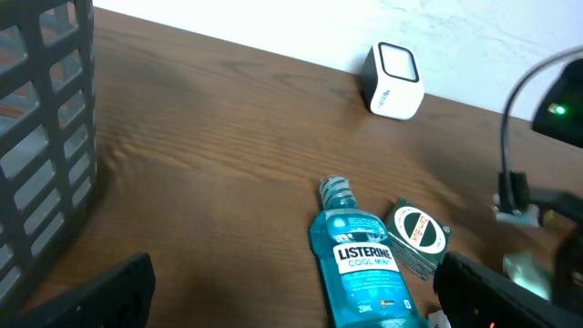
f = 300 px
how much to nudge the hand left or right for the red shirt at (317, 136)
Can't see any red shirt
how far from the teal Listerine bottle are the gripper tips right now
6.2 inches
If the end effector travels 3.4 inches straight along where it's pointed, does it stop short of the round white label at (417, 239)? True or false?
True
